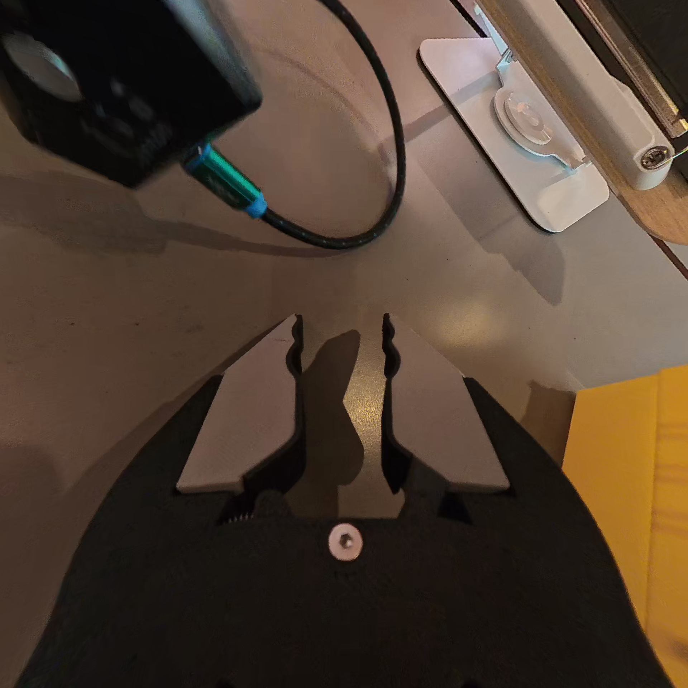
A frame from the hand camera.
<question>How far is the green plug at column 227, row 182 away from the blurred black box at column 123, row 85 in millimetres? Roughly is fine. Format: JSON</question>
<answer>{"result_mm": 36}</answer>
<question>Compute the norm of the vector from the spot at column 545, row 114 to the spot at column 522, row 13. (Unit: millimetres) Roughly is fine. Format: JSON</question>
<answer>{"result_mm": 187}</answer>
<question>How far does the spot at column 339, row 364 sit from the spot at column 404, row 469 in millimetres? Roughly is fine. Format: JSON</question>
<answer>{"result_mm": 93}</answer>
